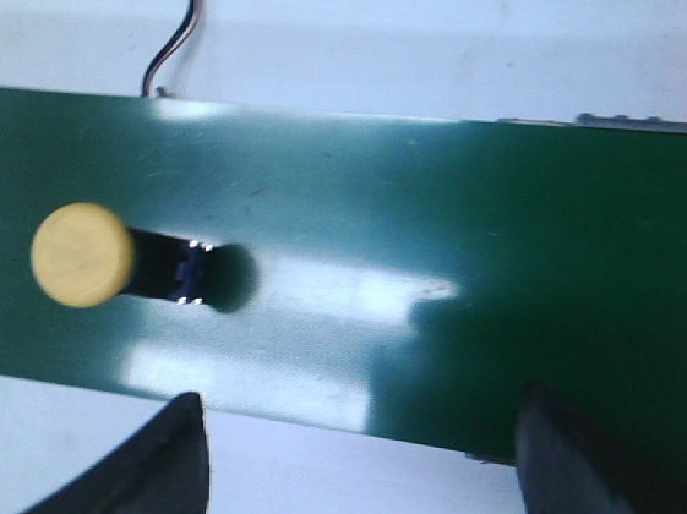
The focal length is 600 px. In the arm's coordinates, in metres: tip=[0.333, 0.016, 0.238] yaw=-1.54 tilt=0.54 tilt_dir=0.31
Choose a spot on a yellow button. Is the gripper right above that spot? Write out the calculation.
Yellow button: at (83, 253)
Where the gripper would land: (424, 394)
Error right in the picture ~ -0.084 m
Error up in the picture ~ 0.046 m
Picture right, in the arm's axes = (cos(yaw), sin(yaw)) = (cos(-1.54), sin(-1.54)) = (0.031, -1.000)
Picture up, in the arm's axes = (-sin(yaw), cos(yaw)) = (1.000, 0.031)
Move = error right * picture right + error up * picture up = -0.084 * (0.031, -1.000) + 0.046 * (1.000, 0.031) = (0.043, 0.085) m
Goal = tip + move = (0.333, 0.016) + (0.043, 0.085) = (0.376, 0.101) m
Distance to move = sqrt(0.043**2 + 0.085**2) = 0.095 m
Lined up (within 0.02 m)? 0.095 >= 0.02, so no
